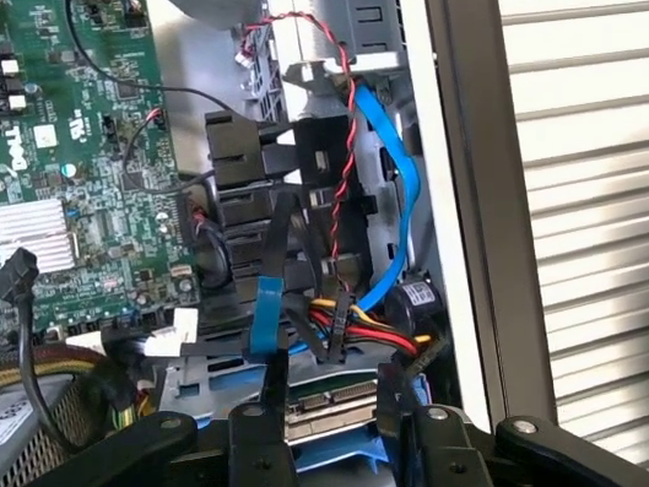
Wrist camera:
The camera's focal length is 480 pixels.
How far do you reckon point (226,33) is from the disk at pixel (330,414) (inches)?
I'd say 10.2 in.

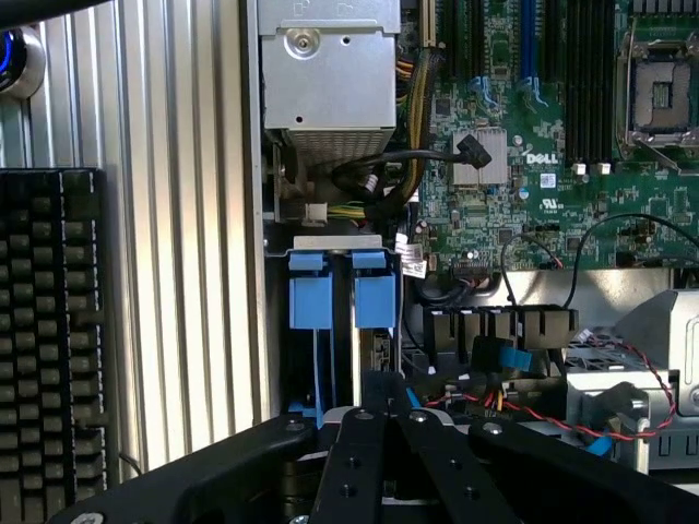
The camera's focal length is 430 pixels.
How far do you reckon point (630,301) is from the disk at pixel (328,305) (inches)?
I'd say 12.2 in.

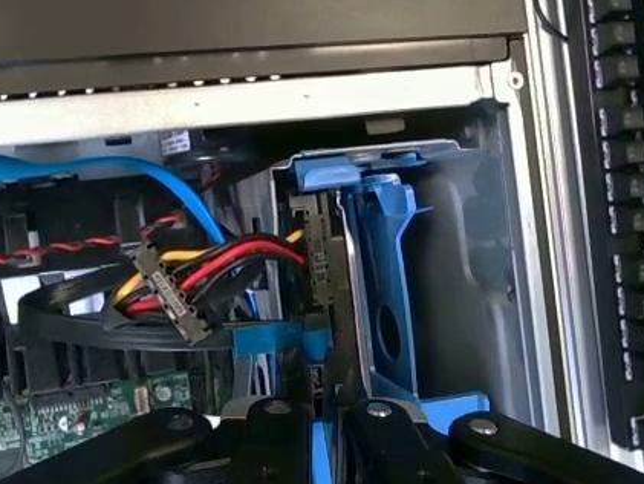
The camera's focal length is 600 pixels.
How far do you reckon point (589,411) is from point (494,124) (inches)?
I'd say 10.9 in.

